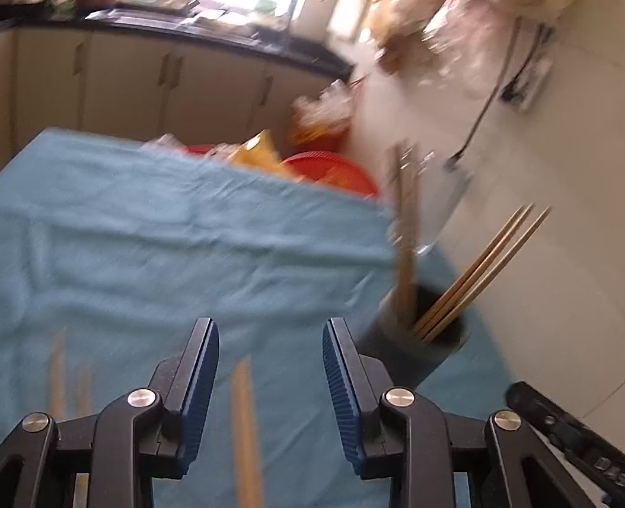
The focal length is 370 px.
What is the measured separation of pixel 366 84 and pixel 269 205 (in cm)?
93.2

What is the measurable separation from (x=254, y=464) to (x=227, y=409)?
5.1 cm

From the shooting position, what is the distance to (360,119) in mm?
1250

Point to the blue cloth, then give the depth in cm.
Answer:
(133, 254), 35.1 cm

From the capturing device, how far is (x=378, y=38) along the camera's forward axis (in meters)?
0.952

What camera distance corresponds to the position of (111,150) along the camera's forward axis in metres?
0.483

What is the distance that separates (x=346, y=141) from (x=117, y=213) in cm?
108.1

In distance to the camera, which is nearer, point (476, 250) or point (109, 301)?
point (109, 301)

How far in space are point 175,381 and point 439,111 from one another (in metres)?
0.923

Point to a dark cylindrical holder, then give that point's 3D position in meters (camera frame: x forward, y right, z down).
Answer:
[417,343], at (0.272, 0.083, 0.070)

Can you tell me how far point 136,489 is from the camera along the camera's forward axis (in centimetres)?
5.0

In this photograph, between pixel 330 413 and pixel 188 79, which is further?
pixel 188 79

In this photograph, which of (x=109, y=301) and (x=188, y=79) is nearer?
(x=109, y=301)

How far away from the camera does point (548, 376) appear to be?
0.477 metres

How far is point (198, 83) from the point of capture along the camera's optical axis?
50.24 inches

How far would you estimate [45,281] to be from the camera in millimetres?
276

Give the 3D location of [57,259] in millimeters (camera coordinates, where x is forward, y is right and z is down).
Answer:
(301, -254, 8)

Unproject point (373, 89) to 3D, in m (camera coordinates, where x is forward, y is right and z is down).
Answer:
(1.177, 0.227, -0.568)

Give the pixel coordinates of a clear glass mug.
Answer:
(441,201)

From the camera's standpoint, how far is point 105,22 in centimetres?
102.4
